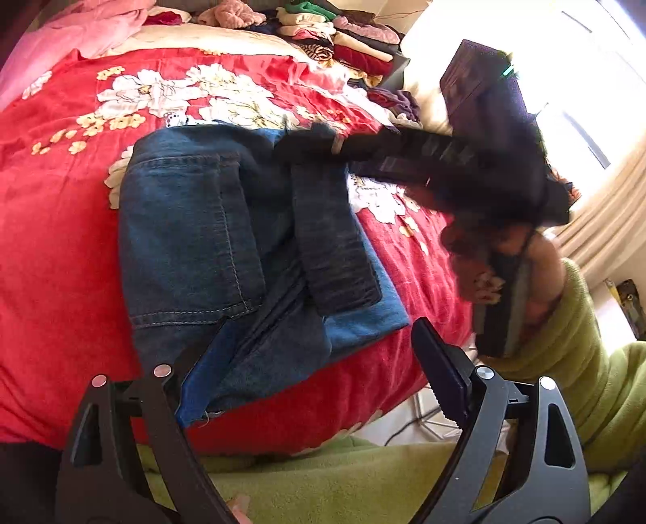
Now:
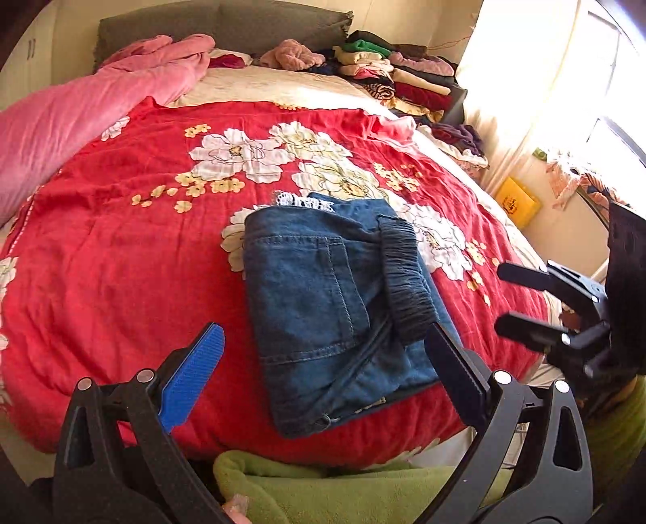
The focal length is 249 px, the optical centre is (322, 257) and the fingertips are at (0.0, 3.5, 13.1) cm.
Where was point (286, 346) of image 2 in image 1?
[152, 302]
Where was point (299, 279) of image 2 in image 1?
[175, 211]
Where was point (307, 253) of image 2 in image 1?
[190, 179]
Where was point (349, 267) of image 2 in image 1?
[242, 194]
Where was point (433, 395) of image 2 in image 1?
[366, 359]
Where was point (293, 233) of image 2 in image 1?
[178, 154]
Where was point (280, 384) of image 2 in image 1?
[149, 355]
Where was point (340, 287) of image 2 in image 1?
[227, 223]
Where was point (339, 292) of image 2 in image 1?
[225, 229]
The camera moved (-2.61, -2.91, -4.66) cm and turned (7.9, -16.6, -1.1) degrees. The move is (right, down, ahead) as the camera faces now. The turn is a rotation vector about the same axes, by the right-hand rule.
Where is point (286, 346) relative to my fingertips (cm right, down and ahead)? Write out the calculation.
Match in image 1: (152, 302)
Lens distortion: too large to triangulate
Depth ≈ 15.8 cm
Right of the camera ≈ -2.4 cm
Down from the camera ≈ 5.9 cm
Offset = (right, down, depth) - fingertips = (-2.4, 5.9, 15.8) - (0.0, 3.5, 13.1) = (-2.4, 2.4, 2.7) cm
If I closed now, would that point be between the fingertips? no
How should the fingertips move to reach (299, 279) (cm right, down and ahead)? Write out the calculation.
Match in image 1: (175, 211)
Lens distortion: too large to triangulate
Depth ≈ 18.4 cm
Right of the camera = (x - centre x) * depth / focal length = (299 - 322) * 18.4 / 249 = -1.7 cm
Down from the camera = (y - centre y) * depth / focal length = (279 - 257) * 18.4 / 249 = 1.6 cm
Offset = (right, down, depth) - fingertips = (-1.7, 1.6, 18.4) - (0.0, 3.5, 13.1) = (-1.7, -1.9, 5.3) cm
If I closed now, would that point be between the fingertips? no
